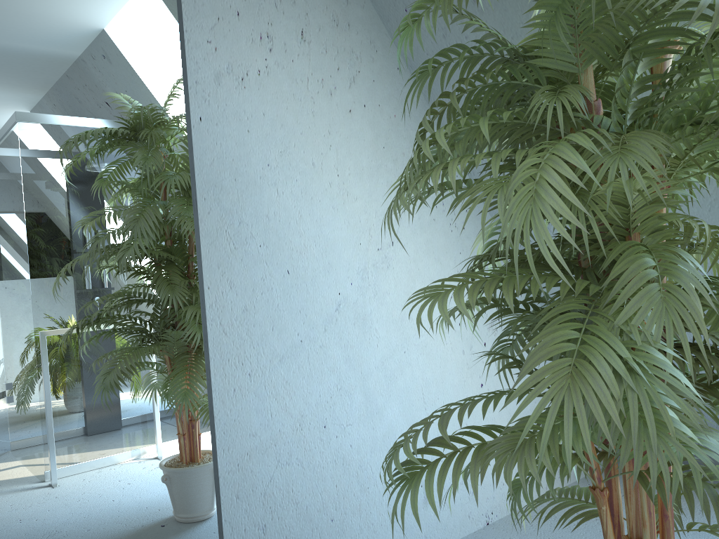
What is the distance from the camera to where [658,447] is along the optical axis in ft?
2.62

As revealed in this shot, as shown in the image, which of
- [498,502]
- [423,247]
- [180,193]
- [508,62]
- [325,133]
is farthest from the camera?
[498,502]

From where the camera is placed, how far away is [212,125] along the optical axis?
1.83m

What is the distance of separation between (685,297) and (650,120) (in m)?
0.37

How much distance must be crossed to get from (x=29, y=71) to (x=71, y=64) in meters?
0.10

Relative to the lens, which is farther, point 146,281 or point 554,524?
point 554,524

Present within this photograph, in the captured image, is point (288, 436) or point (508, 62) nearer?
point (508, 62)

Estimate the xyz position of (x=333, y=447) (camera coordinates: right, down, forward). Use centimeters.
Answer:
(-9, 59, 205)

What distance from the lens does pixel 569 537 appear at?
235 centimetres

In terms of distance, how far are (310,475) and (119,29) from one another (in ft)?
4.69

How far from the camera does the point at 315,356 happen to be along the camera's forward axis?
6.63 ft

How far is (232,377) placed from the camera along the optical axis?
1.83 metres

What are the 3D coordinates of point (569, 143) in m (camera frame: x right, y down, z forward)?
(0.33, -0.20, 0.97)

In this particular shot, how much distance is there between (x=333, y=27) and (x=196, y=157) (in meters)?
0.72

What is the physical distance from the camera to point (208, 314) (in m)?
1.79

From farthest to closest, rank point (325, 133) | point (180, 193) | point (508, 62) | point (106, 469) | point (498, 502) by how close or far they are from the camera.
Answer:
1. point (498, 502)
2. point (325, 133)
3. point (180, 193)
4. point (106, 469)
5. point (508, 62)

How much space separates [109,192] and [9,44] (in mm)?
416

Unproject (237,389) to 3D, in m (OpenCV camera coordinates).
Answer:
(-0.36, 0.35, 1.84)

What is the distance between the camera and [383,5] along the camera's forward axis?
2.22 m

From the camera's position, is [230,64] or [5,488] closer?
[5,488]

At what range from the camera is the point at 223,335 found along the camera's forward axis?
1.82 m

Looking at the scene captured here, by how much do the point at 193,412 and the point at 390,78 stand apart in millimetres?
1357

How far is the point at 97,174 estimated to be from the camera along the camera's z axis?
1.63 meters
